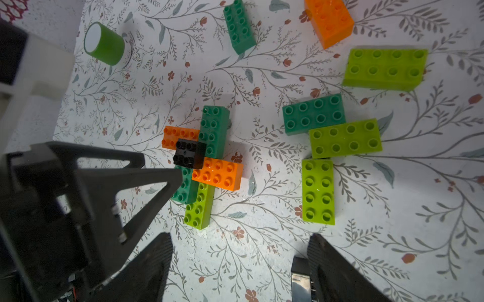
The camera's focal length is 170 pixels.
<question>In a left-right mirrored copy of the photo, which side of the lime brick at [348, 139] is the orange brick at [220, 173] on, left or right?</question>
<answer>right</answer>
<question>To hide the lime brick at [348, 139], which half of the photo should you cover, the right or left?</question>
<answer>right</answer>
